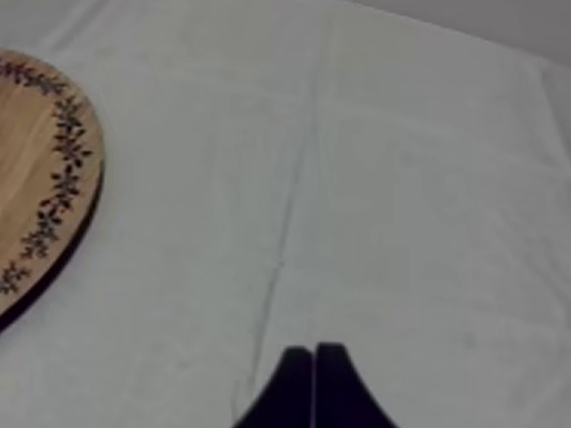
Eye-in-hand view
Tell me the distance from the viewpoint to the table at column 450, row 245. Give it in millimetres.
377 millimeters
What's farther from the viewpoint: the spot at pixel column 26, row 210 or the spot at pixel column 400, row 59?
the spot at pixel column 400, row 59
Depth estimate for the spot at pixel column 183, row 68, please. Give it in millimetres.
467 millimeters
hey which is further back, the spot at pixel column 202, row 337 or the spot at pixel column 316, row 26
the spot at pixel column 316, row 26
